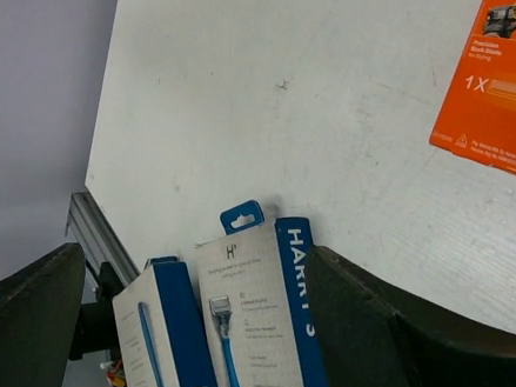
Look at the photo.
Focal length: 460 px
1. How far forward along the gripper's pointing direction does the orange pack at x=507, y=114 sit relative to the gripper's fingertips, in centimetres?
7.4 centimetres
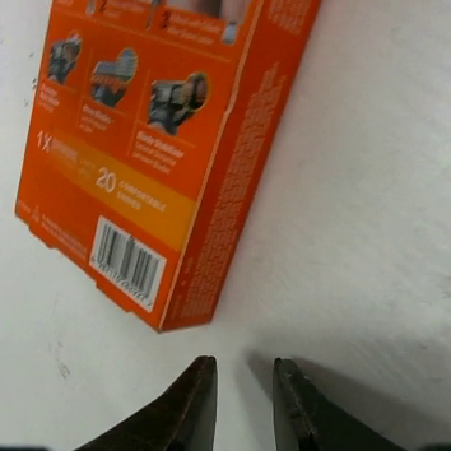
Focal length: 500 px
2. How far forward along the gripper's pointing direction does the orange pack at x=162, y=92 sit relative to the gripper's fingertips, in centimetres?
5.4 centimetres
